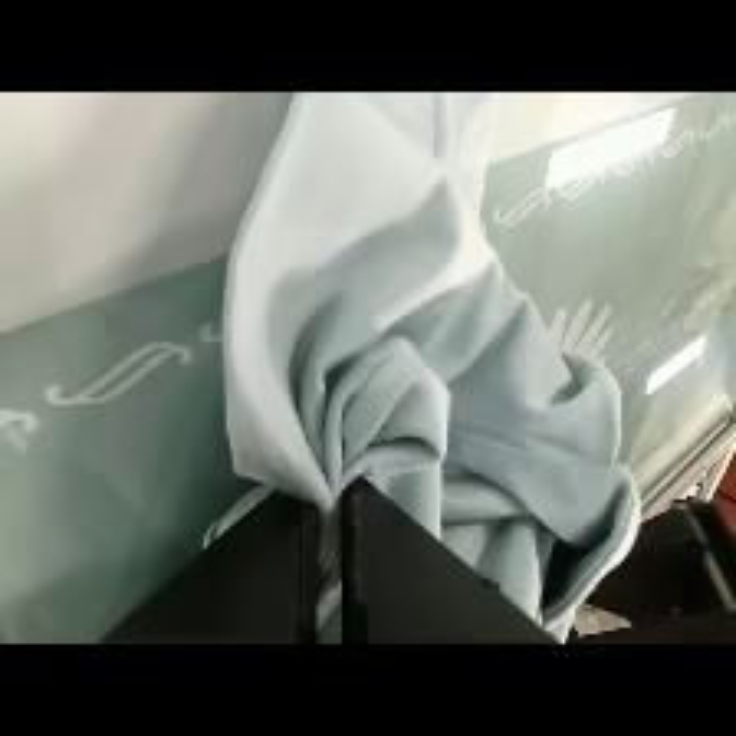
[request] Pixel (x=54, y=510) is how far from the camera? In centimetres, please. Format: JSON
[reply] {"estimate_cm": 16.7}
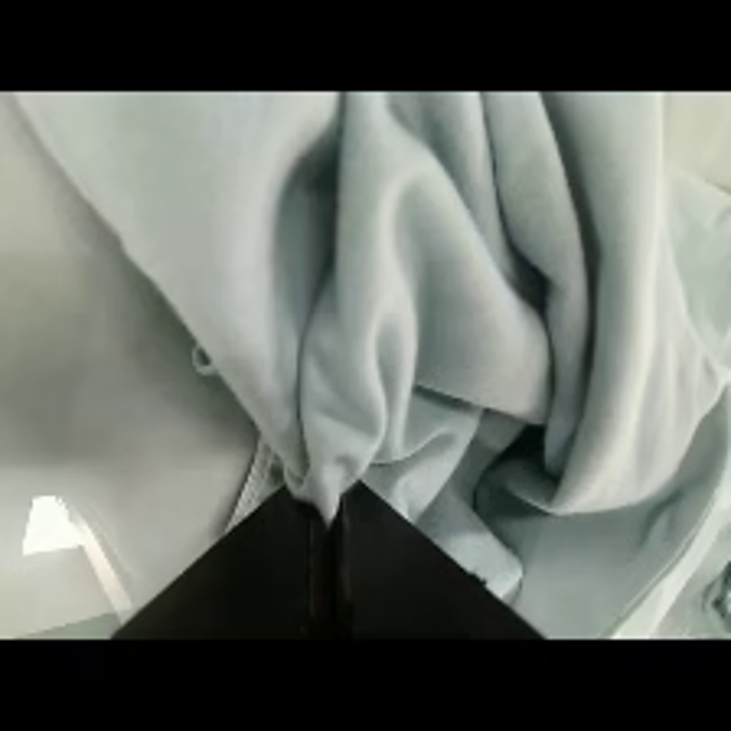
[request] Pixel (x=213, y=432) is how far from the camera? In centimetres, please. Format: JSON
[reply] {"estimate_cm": 16.5}
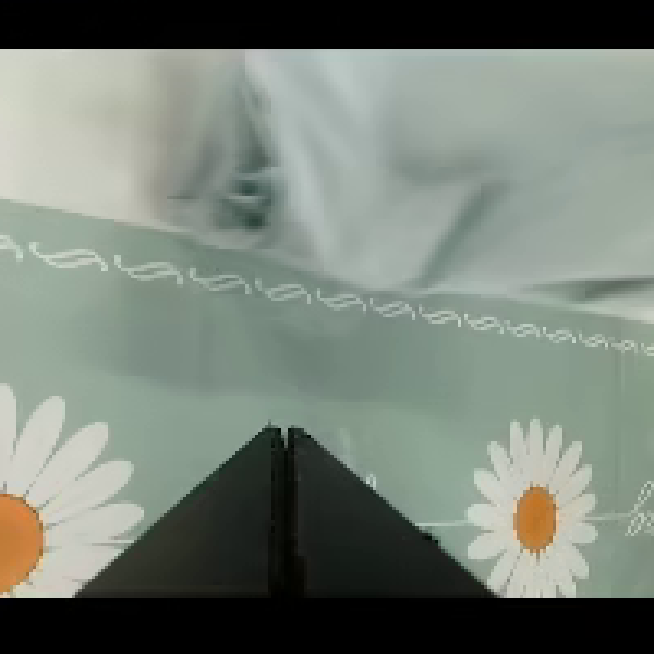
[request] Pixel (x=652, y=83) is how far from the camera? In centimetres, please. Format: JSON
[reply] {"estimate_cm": 56.5}
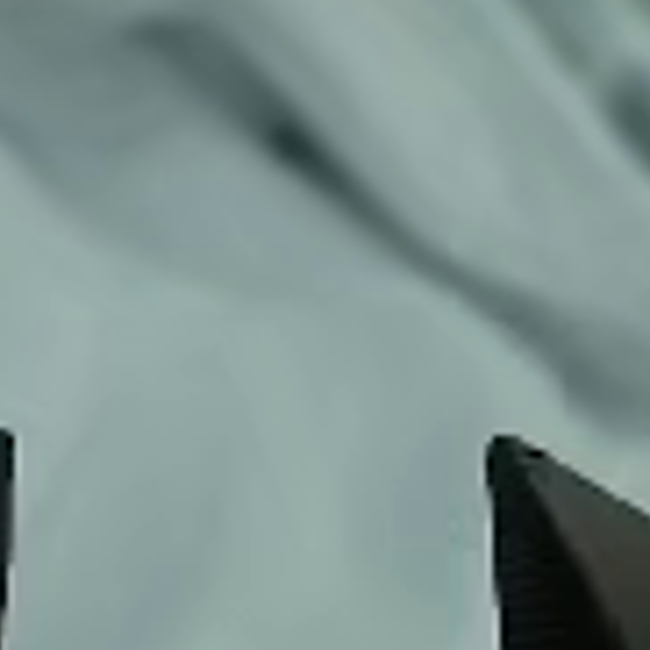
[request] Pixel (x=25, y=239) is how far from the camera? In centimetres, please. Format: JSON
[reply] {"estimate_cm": 27.8}
